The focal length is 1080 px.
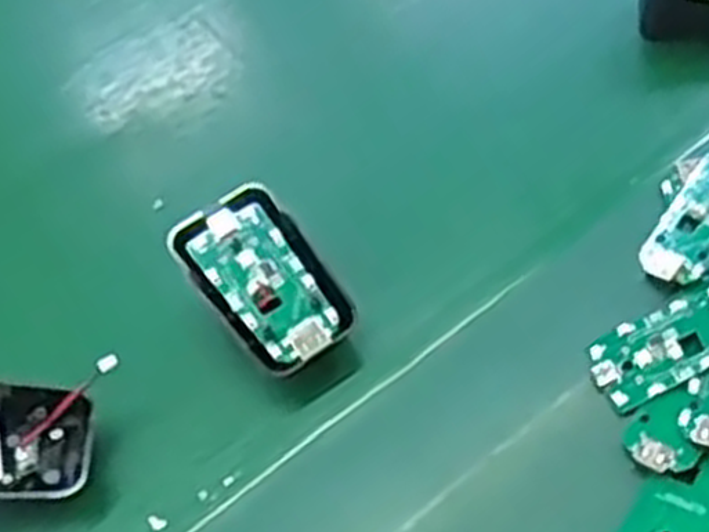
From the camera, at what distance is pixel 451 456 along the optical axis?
39.8 cm

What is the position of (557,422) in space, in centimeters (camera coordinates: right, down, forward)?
(7.6, 5.8, 39.1)

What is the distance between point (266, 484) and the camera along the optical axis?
393 millimetres

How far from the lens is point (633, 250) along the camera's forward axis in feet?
1.41

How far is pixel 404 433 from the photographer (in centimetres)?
40.4

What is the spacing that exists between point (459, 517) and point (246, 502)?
7.6 centimetres

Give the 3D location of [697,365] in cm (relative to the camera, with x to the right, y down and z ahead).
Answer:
(12.8, 3.7, 38.6)

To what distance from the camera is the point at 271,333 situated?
41.8 cm

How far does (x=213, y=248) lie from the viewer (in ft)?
1.40

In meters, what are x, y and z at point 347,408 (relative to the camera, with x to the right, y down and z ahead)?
(-0.001, 0.054, 0.413)

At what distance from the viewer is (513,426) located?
15.65 inches

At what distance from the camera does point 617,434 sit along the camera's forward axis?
15.19 inches

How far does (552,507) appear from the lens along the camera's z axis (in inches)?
14.63
